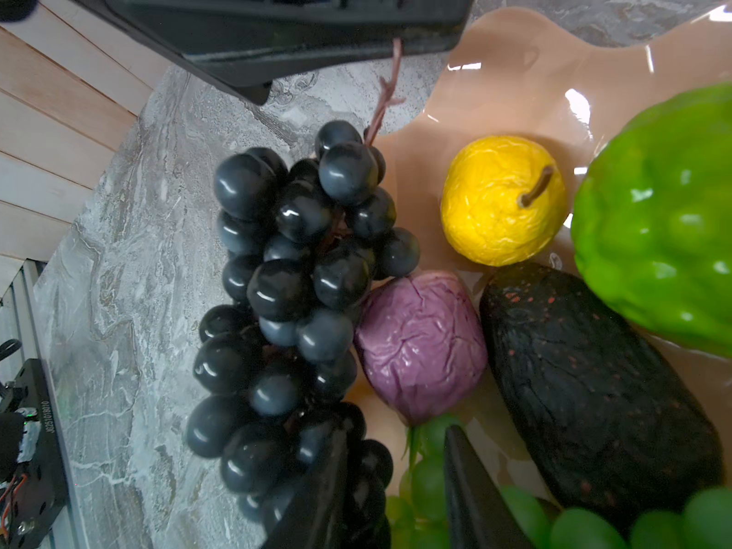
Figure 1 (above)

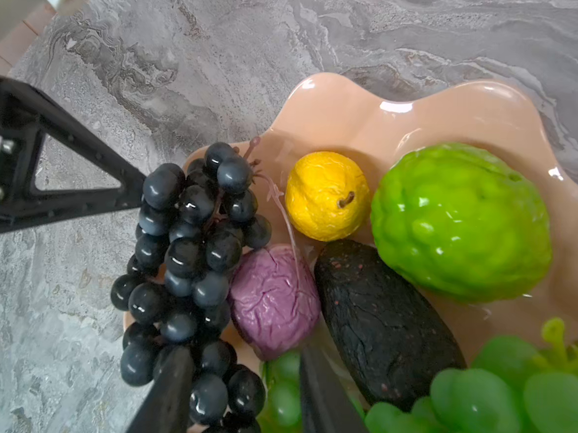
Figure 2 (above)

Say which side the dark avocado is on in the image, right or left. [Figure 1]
Right
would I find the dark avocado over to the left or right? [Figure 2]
Right
